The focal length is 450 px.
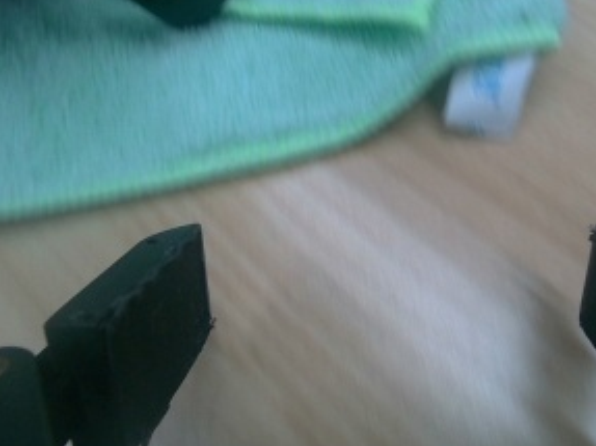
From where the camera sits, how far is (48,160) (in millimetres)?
141

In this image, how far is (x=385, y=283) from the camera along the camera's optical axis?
113 mm

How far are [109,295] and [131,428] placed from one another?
20mm

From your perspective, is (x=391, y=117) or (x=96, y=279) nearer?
(x=96, y=279)

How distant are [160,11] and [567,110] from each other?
0.434ft

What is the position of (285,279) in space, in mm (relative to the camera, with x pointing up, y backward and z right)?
(-15, -119, -3)

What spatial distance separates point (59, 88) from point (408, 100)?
110 millimetres

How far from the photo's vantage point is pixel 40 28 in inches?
6.47

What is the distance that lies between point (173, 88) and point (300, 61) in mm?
41

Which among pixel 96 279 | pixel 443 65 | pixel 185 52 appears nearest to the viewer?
pixel 96 279

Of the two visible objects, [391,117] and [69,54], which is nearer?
[391,117]

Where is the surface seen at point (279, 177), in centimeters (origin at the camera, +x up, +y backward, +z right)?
(1.3, -13.3, -0.5)

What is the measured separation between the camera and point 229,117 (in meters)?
0.138

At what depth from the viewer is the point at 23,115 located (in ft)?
0.493

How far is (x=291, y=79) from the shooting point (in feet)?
0.461

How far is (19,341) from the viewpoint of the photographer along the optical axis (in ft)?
0.407

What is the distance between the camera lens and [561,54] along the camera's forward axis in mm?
136
